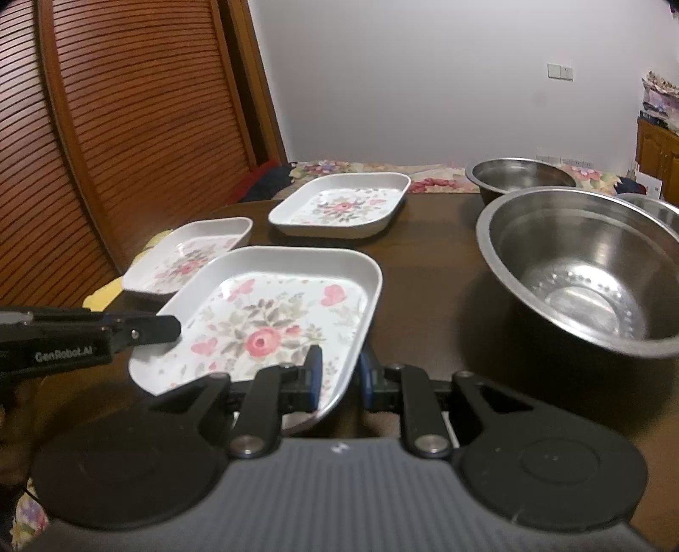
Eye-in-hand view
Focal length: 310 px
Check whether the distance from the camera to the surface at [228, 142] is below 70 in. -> yes
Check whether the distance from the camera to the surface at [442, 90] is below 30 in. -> no
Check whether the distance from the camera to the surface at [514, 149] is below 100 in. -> yes
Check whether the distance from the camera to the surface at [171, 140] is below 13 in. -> no
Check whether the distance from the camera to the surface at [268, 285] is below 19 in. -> yes
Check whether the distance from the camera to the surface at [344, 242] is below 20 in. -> yes
